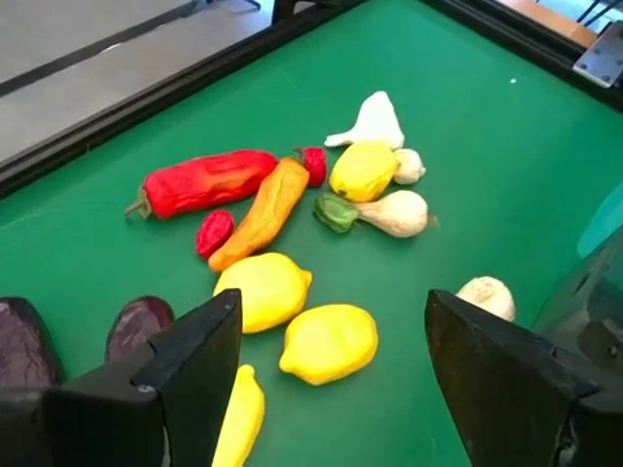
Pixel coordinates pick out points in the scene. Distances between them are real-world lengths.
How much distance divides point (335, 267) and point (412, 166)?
12.3cm

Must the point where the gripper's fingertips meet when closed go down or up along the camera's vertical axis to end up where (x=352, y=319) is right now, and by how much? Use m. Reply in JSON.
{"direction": "down", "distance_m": 0.036}

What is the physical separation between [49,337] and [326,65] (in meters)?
0.394

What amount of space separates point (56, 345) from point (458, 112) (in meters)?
0.452

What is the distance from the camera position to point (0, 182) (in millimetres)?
312

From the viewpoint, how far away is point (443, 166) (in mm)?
431

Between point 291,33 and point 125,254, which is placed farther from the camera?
point 291,33

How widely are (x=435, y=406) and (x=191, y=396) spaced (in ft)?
0.867

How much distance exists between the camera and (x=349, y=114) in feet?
1.471

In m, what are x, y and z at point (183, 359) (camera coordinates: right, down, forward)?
(-0.021, 0.021, 0.069)

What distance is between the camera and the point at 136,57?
1.633 m

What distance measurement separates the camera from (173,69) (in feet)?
5.356

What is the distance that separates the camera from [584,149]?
49.0 centimetres

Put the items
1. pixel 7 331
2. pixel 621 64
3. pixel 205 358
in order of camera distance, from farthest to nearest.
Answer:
pixel 621 64 > pixel 7 331 > pixel 205 358

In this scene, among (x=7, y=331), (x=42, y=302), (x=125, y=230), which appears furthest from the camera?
(x=125, y=230)

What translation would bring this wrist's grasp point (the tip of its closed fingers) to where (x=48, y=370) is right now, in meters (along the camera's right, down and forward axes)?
(-0.156, 0.060, 0.122)

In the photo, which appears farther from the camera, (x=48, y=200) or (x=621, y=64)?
(x=621, y=64)

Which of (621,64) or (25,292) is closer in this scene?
(25,292)

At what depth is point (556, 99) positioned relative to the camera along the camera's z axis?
53.5cm

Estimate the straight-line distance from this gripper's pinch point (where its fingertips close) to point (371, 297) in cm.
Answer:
23.1

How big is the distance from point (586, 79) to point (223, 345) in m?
0.629

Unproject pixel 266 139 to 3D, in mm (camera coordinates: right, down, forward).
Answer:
(-44, -91, 406)

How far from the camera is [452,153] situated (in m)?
0.445

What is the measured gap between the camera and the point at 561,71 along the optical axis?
0.560 metres

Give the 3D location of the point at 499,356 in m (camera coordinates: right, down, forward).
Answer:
(0.031, 0.020, 0.071)

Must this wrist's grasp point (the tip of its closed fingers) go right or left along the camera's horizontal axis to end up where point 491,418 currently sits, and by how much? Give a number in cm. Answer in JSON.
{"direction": "right", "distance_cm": 2.8}

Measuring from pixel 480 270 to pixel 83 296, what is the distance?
12.55 inches
